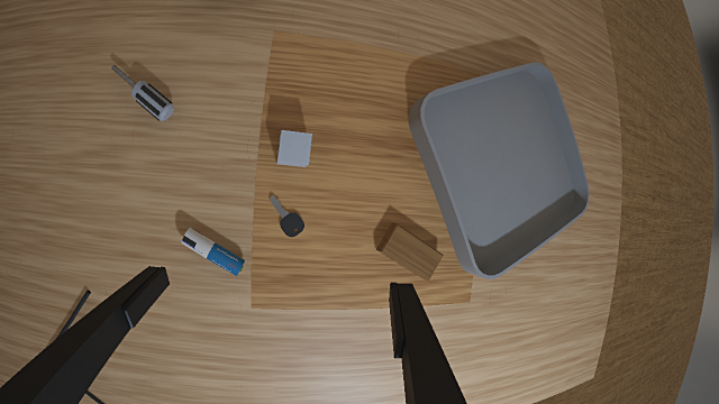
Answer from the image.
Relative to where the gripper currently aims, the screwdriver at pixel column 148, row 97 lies 18.2 cm left and 6.5 cm up.
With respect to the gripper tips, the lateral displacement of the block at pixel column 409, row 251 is 7.9 cm right.
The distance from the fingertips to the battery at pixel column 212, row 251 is 22.5 cm.
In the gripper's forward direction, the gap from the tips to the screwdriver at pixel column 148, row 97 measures 20.2 cm.
